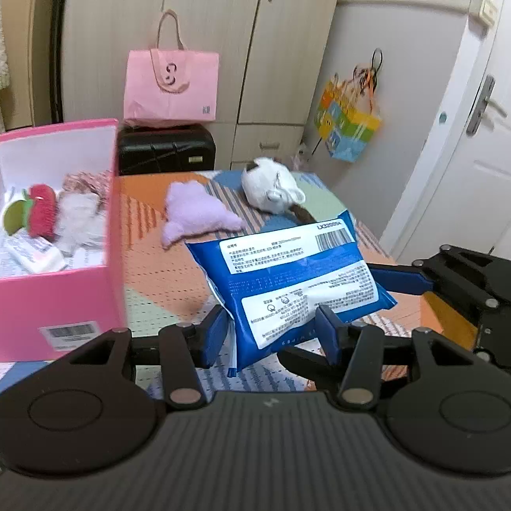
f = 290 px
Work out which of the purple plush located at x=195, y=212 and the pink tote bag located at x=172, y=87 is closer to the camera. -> The purple plush
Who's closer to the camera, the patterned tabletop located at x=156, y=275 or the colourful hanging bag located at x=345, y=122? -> The patterned tabletop
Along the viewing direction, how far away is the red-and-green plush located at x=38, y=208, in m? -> Around 0.248 meters
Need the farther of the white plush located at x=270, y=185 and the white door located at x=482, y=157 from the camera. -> The white door
